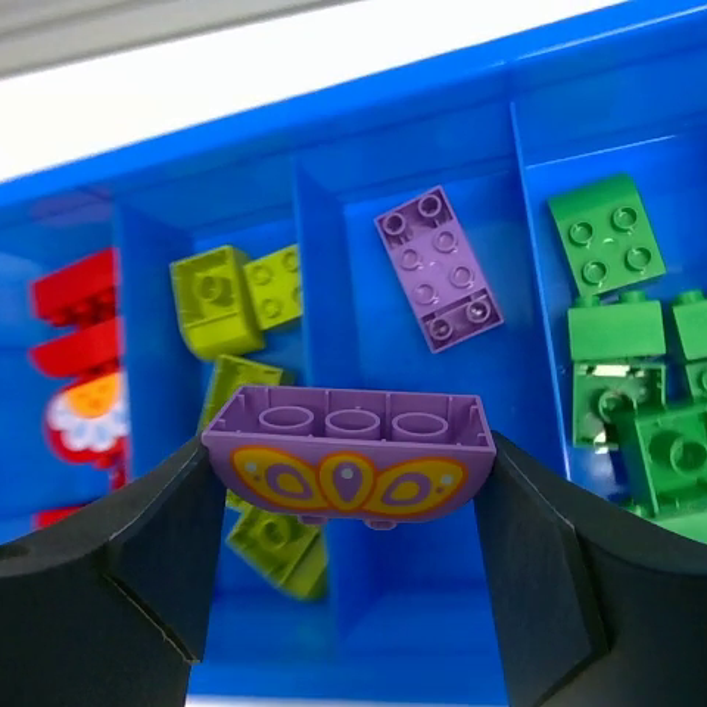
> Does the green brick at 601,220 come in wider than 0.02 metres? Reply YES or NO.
YES.
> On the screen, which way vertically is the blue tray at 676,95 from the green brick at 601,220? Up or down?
Up.
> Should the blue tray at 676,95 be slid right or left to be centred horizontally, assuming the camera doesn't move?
Left.
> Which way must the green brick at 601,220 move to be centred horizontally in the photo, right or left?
Left.
